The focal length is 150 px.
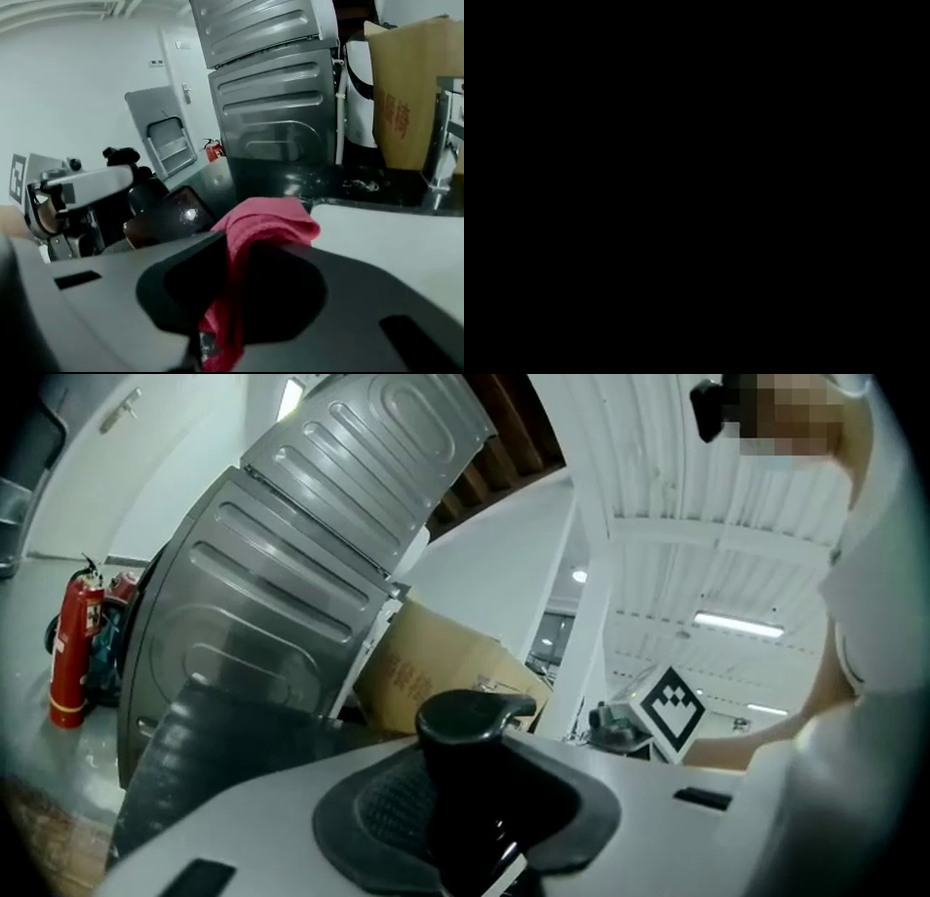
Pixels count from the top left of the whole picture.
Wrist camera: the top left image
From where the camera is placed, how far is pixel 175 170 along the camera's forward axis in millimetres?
1845

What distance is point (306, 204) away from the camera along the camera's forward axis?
0.206m

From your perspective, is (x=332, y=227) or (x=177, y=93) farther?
(x=177, y=93)

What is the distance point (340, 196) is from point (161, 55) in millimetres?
2513

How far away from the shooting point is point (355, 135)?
82.5 cm

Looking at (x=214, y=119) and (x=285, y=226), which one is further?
(x=214, y=119)

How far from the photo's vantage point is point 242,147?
2.195ft

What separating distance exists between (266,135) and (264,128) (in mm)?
30

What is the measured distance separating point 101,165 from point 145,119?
0.741 m

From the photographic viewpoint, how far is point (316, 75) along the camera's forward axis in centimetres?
33.5

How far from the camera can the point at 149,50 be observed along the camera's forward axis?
1.324m

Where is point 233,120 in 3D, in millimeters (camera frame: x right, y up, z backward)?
(5, 288, -608)

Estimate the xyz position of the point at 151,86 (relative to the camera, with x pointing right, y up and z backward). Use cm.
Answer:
(-109.0, 127.4, -153.6)

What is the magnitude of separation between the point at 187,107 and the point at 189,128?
34.3 centimetres

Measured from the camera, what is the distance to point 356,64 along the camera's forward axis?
59.2 cm

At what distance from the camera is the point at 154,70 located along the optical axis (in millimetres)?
1486

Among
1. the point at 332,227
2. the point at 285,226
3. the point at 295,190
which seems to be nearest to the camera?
the point at 285,226

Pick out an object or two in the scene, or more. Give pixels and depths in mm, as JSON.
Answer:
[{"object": "red cloth", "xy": [260, 226], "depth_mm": 100}]
